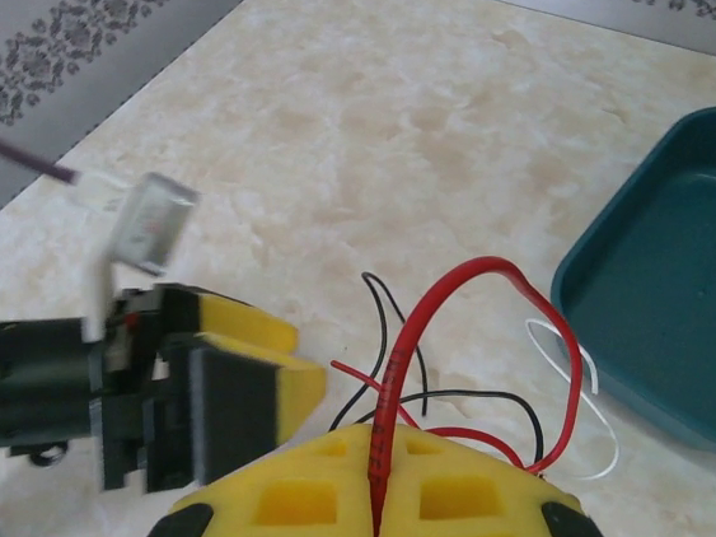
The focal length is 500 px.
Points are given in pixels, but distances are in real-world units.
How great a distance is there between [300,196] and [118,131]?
262 mm

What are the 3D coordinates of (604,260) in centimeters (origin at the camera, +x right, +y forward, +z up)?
(19.2, 38.4, 0.7)

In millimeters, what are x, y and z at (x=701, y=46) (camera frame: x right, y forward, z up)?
(340, 481, 220)

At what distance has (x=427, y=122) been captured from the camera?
1.653 ft

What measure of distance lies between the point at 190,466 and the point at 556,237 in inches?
12.98

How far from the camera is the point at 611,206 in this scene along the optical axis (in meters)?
0.343

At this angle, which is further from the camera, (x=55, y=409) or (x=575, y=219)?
(x=575, y=219)

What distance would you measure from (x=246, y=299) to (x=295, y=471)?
0.376m

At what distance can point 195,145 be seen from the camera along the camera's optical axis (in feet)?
1.801

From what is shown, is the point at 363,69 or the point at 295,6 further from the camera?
the point at 295,6

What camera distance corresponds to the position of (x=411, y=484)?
0.070 meters

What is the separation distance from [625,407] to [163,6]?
2.276ft

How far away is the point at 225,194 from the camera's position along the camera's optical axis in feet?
1.656

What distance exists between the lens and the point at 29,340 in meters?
0.217

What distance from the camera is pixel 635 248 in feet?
1.283

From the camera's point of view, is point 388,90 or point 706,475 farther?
point 388,90

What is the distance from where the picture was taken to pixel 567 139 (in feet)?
1.514
